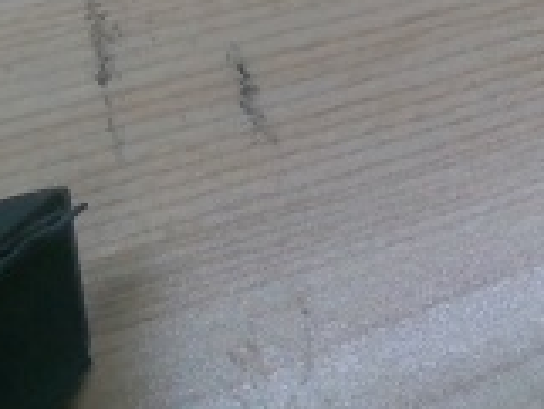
**How far does pixel (126, 18) lie from the point of view of this shot? Tell me briefly.**
The camera is 12.4 centimetres from pixel (126, 18).

**Depth estimate for pixel (28, 119), please. Tell me briefly.**
11.8 centimetres.

**What depth would a depth sensor at the camera report for pixel (538, 234)? Tell me briefly.**
The depth is 10.1 centimetres.

